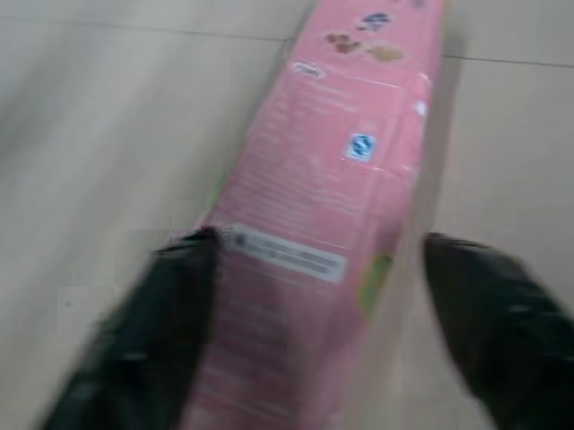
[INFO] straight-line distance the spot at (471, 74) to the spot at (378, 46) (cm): 7.8
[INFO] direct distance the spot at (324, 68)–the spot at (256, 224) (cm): 6.8
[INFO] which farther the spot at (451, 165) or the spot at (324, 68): spot at (451, 165)
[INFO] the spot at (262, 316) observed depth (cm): 9.4
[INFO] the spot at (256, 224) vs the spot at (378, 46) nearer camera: spot at (256, 224)
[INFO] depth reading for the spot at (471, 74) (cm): 18.6
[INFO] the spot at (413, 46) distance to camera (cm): 13.9
